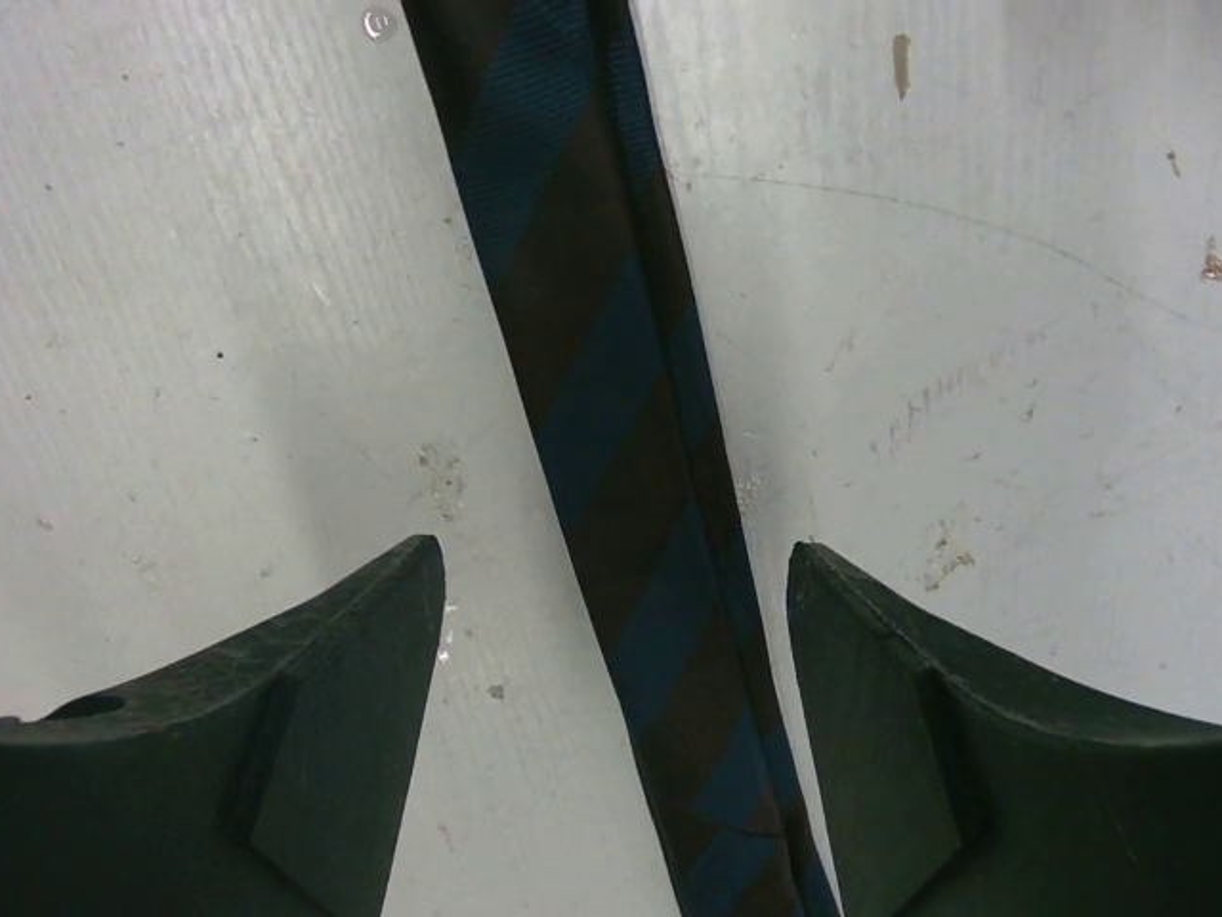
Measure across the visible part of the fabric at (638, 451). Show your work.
Actual size ≈ 4.5 cm
Endpoints: (546, 479), (720, 428)
Size in the image = √((720 - 546)² + (479 - 428)²) = 181 px
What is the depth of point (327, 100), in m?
0.173
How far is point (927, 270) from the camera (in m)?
0.194
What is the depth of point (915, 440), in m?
0.210
